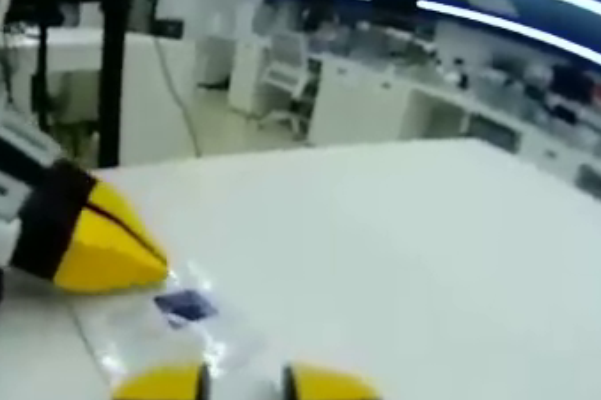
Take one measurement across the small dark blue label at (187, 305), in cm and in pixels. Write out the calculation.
Actual span ≈ 2.6 cm
Opposite edges: (156, 305), (211, 305)
Span in the image = 211 - 156 = 55 px
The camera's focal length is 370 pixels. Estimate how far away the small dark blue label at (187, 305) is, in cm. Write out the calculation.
Distance from the camera = focal length · actual span / span in the image = 370 · 2.6 / 55 = 17.5 cm
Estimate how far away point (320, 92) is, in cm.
274.4
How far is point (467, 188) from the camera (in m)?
0.400
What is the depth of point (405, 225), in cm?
27.8
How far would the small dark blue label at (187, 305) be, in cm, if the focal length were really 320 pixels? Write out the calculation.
Distance from the camera = focal length · actual span / span in the image = 320 · 2.6 / 55 = 15.1 cm
